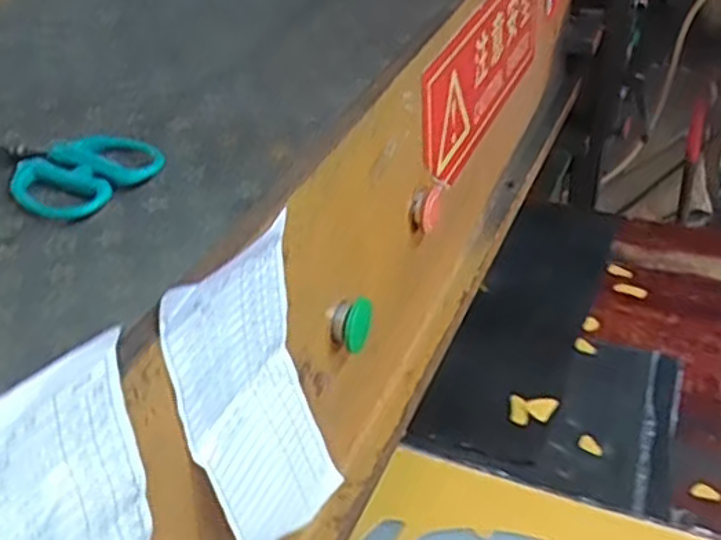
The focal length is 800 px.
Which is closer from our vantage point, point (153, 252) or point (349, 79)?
point (153, 252)

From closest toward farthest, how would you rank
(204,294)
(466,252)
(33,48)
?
(204,294) → (33,48) → (466,252)

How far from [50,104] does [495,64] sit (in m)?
0.420

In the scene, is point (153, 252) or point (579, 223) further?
point (579, 223)

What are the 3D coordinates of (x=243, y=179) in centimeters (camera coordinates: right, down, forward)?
(-7.4, -5.7, 51.0)

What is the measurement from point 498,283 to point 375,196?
0.366 m

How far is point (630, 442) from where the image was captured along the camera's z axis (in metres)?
0.735

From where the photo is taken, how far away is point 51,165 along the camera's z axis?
1.662 ft

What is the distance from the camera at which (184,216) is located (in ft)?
1.581

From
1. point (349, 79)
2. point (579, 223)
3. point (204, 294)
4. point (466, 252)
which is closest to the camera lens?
point (204, 294)

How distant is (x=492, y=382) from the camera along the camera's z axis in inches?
30.85

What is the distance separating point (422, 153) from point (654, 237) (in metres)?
0.462

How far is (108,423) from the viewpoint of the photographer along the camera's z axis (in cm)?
33.7

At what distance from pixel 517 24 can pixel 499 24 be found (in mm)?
67

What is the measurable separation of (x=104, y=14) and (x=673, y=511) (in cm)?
68.7

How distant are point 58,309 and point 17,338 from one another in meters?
0.025

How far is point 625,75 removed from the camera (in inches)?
48.47

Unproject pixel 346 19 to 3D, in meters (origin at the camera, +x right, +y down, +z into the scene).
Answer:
(-0.012, -0.220, 0.703)

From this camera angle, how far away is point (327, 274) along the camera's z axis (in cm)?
52.0

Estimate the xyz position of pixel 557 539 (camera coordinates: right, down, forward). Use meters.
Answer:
(0.156, 0.213, 0.626)

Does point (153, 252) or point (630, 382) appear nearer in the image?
point (153, 252)

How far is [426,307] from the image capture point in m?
0.727

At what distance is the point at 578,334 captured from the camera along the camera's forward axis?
85.2 centimetres
